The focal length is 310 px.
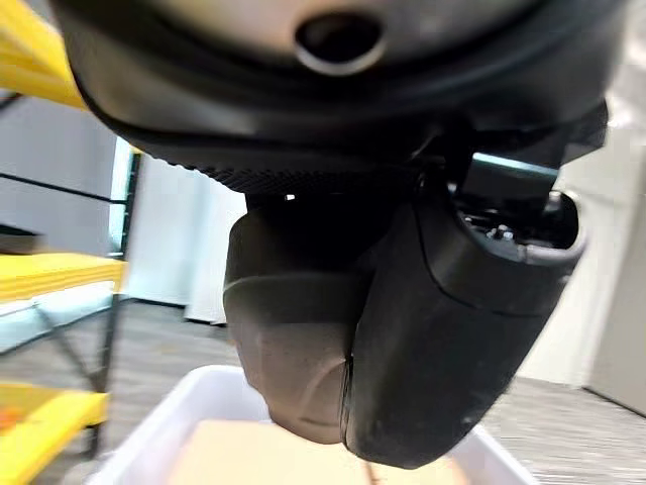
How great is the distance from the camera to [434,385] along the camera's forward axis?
0.07 meters

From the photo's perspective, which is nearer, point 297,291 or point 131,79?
point 131,79

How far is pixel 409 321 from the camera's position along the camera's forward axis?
68mm

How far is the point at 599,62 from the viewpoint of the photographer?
0.147ft

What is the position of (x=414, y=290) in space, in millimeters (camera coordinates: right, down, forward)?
(17, 7, 66)

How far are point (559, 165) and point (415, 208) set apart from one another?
0.088 feet

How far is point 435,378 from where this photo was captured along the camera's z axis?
0.239ft

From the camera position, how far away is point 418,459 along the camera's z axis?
8.7 centimetres

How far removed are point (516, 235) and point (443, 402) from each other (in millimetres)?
44

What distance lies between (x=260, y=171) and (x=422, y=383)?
63 mm

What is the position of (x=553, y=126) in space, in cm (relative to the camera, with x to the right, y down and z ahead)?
(4.0, -2.4, 5.4)

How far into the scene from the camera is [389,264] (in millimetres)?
73

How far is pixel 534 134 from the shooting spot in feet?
0.18

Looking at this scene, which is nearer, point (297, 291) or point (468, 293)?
point (468, 293)

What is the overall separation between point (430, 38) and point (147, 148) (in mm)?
54

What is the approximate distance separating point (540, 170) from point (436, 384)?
0.05 metres

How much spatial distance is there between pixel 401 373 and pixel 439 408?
1.4 cm

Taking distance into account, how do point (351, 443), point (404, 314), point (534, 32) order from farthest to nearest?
point (351, 443) > point (404, 314) > point (534, 32)

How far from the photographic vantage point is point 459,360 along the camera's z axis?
69mm

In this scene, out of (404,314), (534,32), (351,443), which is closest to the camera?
(534,32)

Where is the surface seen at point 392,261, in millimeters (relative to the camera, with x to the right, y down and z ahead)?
(14, 1, 72)

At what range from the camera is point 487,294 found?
6.1 cm

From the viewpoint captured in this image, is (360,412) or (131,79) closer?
(131,79)
